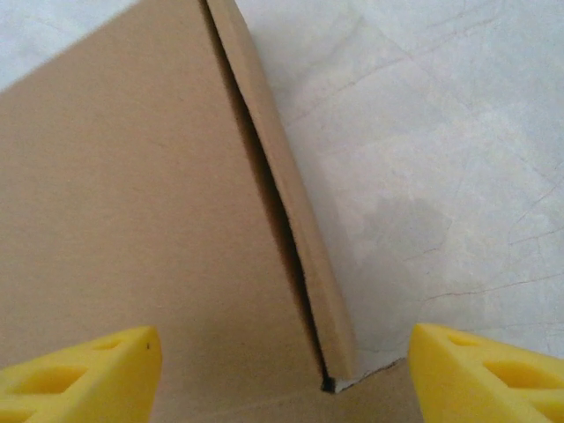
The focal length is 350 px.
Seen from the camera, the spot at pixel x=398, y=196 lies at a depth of 13 centimetres.
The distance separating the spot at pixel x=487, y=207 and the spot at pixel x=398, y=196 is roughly 3 centimetres.
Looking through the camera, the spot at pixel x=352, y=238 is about 14 centimetres away.
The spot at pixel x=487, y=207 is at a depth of 12 centimetres.
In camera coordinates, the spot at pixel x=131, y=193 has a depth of 12 centimetres.
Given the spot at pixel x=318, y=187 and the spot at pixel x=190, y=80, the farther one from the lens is the spot at pixel x=318, y=187.
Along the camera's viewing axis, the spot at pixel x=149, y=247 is 12 centimetres out.
